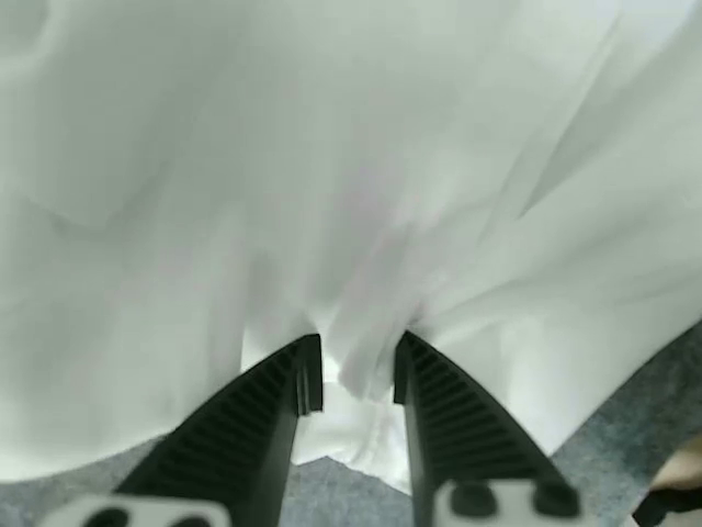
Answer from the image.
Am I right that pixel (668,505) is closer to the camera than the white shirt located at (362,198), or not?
No.
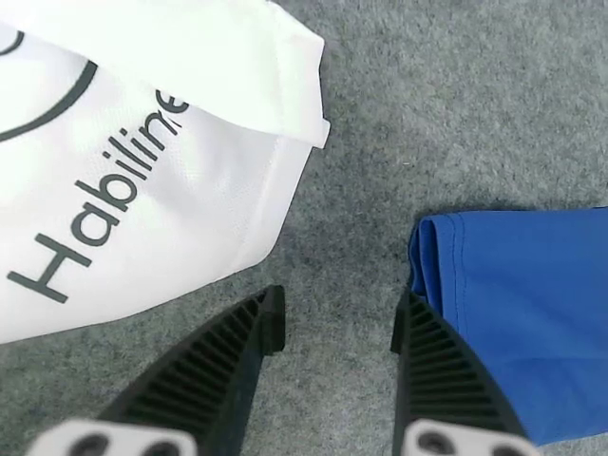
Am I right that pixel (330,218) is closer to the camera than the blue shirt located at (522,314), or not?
Yes.
